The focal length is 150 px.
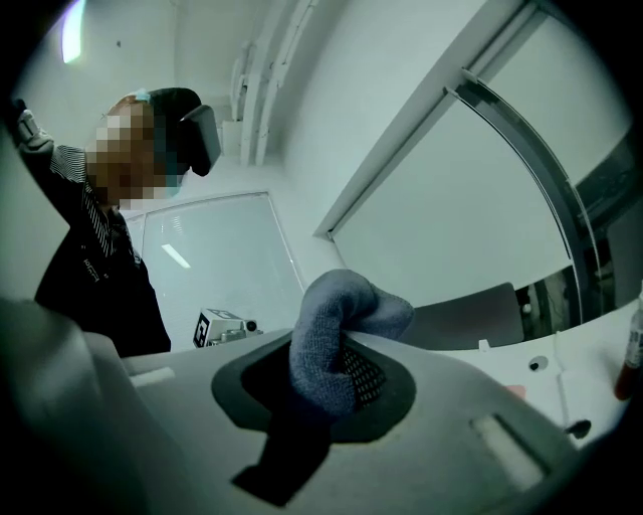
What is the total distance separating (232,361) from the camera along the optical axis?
53mm

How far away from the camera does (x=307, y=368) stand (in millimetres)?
74

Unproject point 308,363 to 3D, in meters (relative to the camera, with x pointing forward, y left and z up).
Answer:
(0.075, 0.007, -0.062)

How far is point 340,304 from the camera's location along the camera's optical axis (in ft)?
0.310

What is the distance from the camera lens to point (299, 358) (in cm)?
7.7

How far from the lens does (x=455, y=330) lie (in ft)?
1.242

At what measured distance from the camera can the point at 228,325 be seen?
0.686 feet

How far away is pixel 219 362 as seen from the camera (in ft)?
0.162

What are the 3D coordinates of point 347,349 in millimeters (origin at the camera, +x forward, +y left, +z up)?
(84, -16, -59)

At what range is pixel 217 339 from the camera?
0.189 meters

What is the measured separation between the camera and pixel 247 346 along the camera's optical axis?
7.0 cm

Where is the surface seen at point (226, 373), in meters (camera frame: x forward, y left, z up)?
(0.044, 0.037, -0.046)
